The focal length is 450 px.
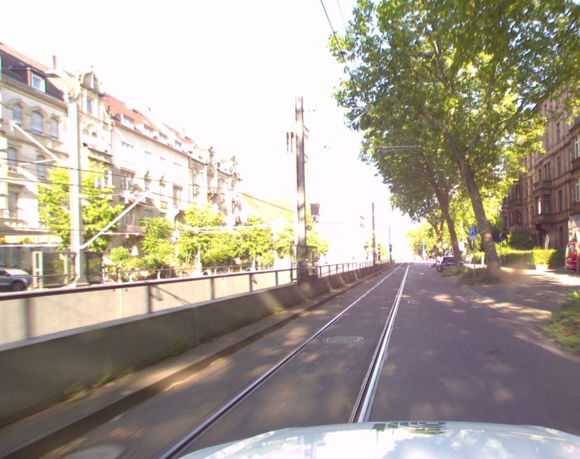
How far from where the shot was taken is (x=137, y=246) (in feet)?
183

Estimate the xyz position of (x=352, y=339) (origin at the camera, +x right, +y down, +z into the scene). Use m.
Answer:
(1.20, 2.02, 8.18)

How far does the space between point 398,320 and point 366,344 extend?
289 cm

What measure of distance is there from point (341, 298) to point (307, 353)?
30.6 feet

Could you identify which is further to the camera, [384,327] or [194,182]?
[194,182]

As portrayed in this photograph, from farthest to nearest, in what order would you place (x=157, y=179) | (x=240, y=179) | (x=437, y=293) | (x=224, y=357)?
1. (x=240, y=179)
2. (x=157, y=179)
3. (x=437, y=293)
4. (x=224, y=357)

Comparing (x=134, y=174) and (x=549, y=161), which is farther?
(x=134, y=174)

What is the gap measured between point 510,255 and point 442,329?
36.7 meters

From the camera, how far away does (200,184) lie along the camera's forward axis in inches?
2797

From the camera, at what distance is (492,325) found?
8770 millimetres

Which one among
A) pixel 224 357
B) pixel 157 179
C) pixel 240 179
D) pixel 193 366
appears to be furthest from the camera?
pixel 240 179

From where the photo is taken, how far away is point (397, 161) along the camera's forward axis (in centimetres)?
3923

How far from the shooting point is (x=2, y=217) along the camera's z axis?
39809 millimetres

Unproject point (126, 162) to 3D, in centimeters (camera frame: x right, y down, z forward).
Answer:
(-1650, -701, 5463)

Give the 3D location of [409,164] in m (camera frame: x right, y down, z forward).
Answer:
(9.16, -4.87, 32.94)

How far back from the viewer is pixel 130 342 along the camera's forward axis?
20.6ft

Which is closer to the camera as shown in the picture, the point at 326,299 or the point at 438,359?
the point at 438,359

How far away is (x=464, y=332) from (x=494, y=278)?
13.5 meters

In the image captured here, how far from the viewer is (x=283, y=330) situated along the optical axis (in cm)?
973

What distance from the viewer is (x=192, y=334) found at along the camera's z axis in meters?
7.73

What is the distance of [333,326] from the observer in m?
9.81

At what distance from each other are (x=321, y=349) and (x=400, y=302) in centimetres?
749

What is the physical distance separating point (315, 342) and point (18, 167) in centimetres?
3978
